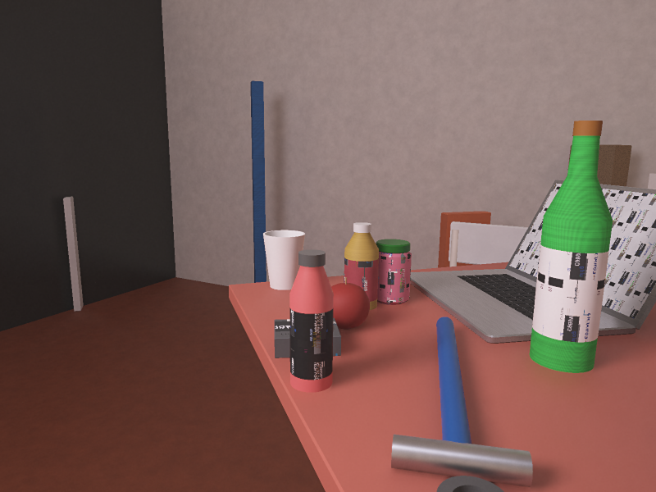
What's the range from the camera to the bottle at (572, 262)?
(A) 2.9 feet
(B) 1.9 feet
Answer: (B)
Can you tell how far the point at (407, 271) is from the camera?
(A) 2.7 feet
(B) 4.9 feet
Answer: (A)
What's the straight distance from the hammer at (457, 432) over to the bottle at (572, 262)?
(A) 0.5 feet
(B) 0.1 feet
(C) 0.2 feet
(D) 0.9 feet
Answer: (D)
In this picture, how far from the camera is the cup at (283, 257)?
(A) 4.4 feet
(B) 2.9 feet
(C) 2.0 feet
(D) 6.7 feet
Answer: (B)
What's the camera's distance to the point at (238, 486)?
(A) 5.4 feet
(B) 3.2 feet
Answer: (A)
Need depth of the hammer at (457, 432) from the camera.
(A) 0.7 feet
(B) 0.3 feet
(C) 0.2 feet
(D) 1.4 feet
Answer: (D)
Need depth of the point at (248, 364) from the camera.
(A) 15.6 feet
(B) 8.5 feet
Answer: (B)
Which one's nearer, the point at (269, 480) or the point at (200, 358)?
(A) the point at (269, 480)
(B) the point at (200, 358)
Answer: (A)
